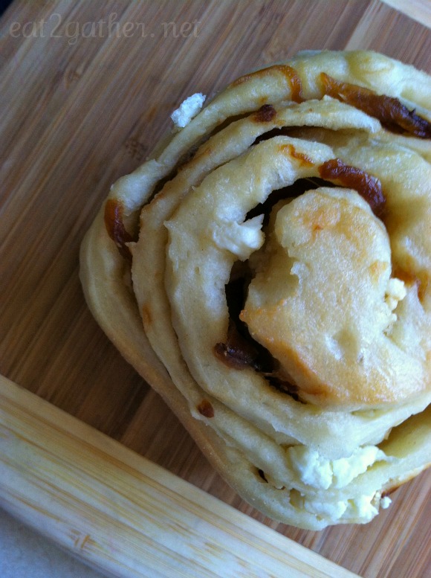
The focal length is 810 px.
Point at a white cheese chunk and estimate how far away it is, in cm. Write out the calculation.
Pixel: (331, 468)
Edge pixels: (293, 469), (388, 458)
Span in pixels = √((388 - 293)² + (469 - 458)²) = 96 px
Actual span ≈ 2.0 cm
Distance from the camera = focal length × actual span / span in pixels = 810 × 2.0 / 96 = 16.9 cm
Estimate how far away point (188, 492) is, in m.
0.208
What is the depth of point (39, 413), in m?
0.206
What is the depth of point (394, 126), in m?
0.176
